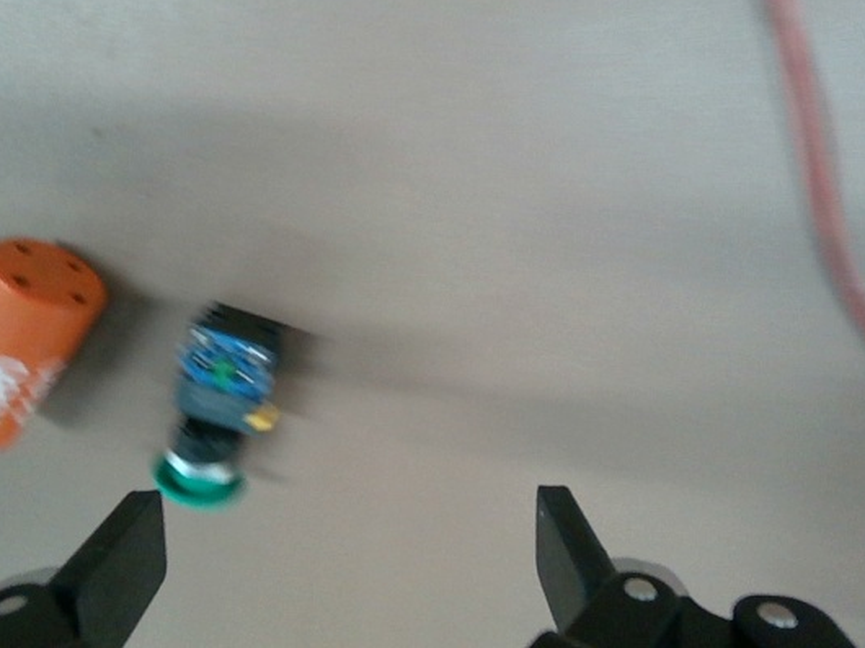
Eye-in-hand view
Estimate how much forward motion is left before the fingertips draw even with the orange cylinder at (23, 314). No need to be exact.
Roughly 0.07 m.
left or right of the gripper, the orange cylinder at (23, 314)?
Left.
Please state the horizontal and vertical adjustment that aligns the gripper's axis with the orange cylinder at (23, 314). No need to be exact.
Left by 0.13 m and up by 0.04 m.
